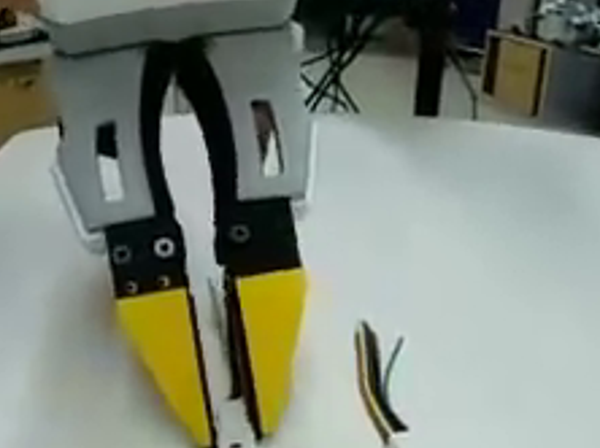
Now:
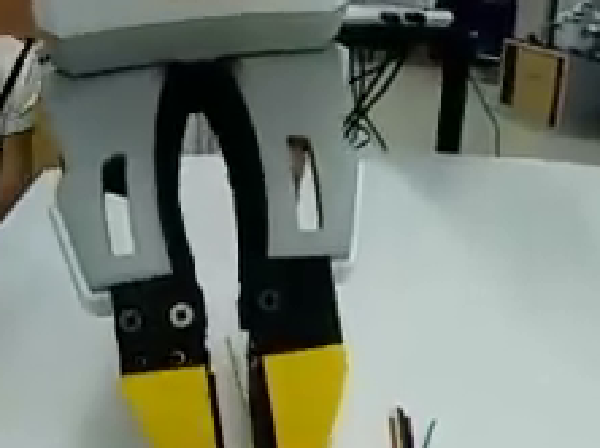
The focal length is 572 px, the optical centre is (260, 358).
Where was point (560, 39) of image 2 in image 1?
[544, 30]
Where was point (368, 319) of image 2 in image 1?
[338, 252]
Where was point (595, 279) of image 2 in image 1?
[571, 227]
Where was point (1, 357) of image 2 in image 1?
out of view
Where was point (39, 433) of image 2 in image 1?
out of view
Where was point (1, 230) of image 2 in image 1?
out of view
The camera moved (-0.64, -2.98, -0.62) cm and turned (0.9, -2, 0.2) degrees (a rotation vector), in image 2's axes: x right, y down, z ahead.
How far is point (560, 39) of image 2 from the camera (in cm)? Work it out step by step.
Same point in image 1: (544, 30)
Lens distortion: too large to triangulate
Estimated depth ~ 420.1 cm
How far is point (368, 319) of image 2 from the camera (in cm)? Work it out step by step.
Same point in image 1: (338, 252)
Lens distortion: small
Corrected for the turn = (338, 252) rotated by (-0.9, 2, -0.2) degrees = (358, 260)
Parallax in y = 260 - 319 = -59 px
Pixels from centre = 260 - 358 = -98 px
Depth = (focal length * move down - pixels from centre * move ahead) / parallax = (572 * (-2.98) - (-98) * (-0.62)) / (-59) = (-1704.56 - 60.76) / (-59) = -1765.32 / (-59) = 29.9 cm
